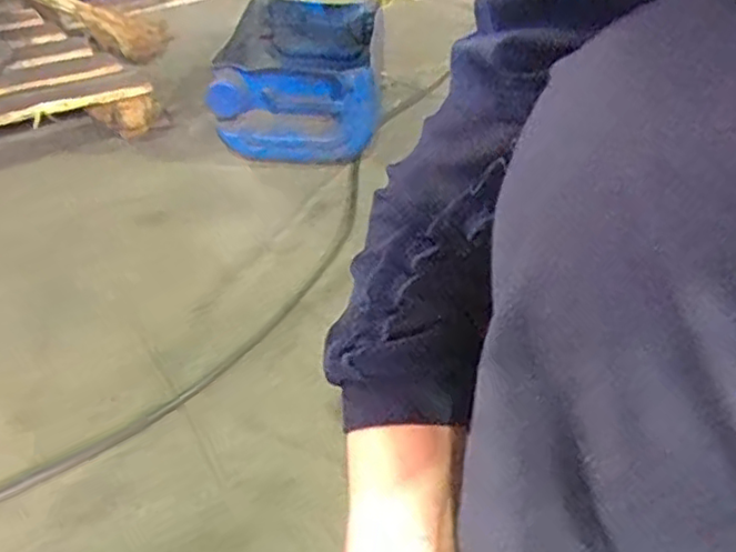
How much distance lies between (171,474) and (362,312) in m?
0.482

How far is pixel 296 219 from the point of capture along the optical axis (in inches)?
45.00

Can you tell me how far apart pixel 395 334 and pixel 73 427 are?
22.73 inches

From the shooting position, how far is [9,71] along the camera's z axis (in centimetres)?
119.9

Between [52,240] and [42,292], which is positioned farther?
[52,240]

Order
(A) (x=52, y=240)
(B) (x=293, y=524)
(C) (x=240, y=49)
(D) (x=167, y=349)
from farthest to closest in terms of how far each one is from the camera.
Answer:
(C) (x=240, y=49) > (A) (x=52, y=240) > (D) (x=167, y=349) > (B) (x=293, y=524)

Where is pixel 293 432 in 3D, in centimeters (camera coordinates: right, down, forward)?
(-8.1, 17.0, 78.1)

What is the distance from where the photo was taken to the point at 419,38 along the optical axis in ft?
5.531

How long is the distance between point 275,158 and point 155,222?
0.828 ft

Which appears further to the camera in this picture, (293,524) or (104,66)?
(104,66)

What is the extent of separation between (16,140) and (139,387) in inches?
23.15

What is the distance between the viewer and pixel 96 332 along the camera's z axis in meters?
0.914

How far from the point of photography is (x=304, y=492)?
0.718 metres

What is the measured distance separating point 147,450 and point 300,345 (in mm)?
219

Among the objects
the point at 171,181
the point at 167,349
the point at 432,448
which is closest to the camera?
the point at 432,448

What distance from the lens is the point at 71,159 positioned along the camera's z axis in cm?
124.6

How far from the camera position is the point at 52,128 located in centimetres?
123.9

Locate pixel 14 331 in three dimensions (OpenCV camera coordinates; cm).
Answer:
(-44.5, 7.0, 91.9)

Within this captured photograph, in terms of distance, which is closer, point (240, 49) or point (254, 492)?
point (254, 492)

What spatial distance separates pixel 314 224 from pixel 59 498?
1.833ft

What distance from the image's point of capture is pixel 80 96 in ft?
3.947

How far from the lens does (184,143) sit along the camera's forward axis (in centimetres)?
133.1

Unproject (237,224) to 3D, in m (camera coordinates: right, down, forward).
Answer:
(-0.204, -0.080, 1.124)
